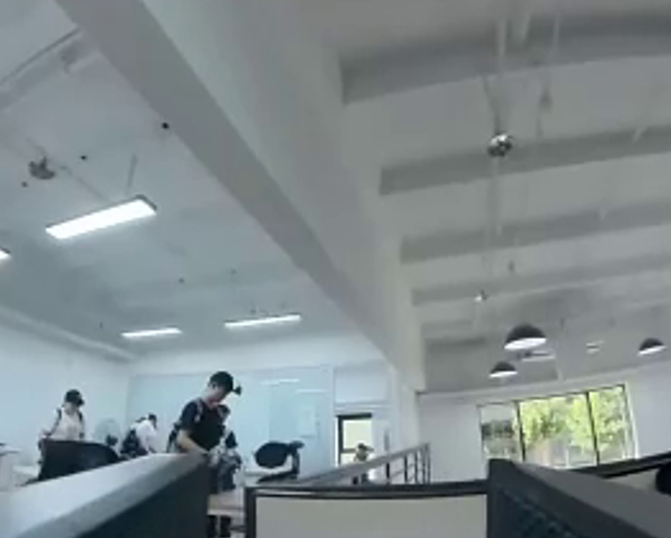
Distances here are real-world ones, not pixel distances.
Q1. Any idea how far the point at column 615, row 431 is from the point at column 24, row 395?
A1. Around 924 centimetres, point to point.

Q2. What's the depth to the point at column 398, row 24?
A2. Roughly 241 centimetres.

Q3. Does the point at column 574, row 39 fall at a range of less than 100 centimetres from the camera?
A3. No.

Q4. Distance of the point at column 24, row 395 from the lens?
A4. The depth is 480 centimetres.

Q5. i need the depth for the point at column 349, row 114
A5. Its depth is about 324 centimetres.

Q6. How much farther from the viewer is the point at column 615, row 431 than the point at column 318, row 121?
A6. The point at column 615, row 431 is farther by 286 centimetres.

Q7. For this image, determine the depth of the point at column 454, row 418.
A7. Its depth is about 610 centimetres.

